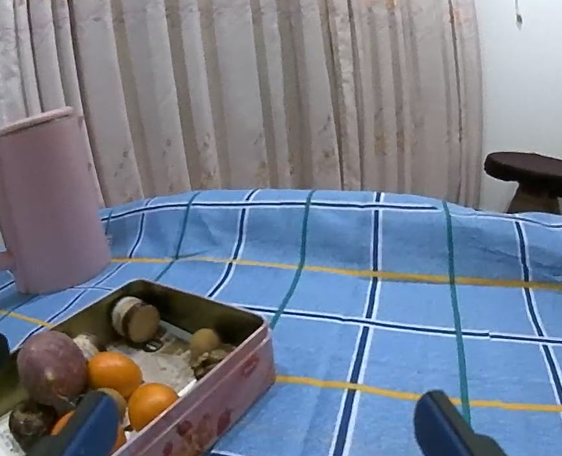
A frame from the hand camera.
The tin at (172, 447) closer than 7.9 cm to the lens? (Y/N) N
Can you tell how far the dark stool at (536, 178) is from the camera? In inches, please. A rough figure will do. It's roughly 67 in from the lens.
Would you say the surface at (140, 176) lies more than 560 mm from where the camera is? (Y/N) Y
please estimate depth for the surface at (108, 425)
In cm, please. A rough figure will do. I'd estimate 9 cm.
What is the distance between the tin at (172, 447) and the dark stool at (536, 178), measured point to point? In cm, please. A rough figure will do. Roughly 206 cm in a straight line.
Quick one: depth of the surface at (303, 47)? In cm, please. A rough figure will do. 135 cm from the camera.
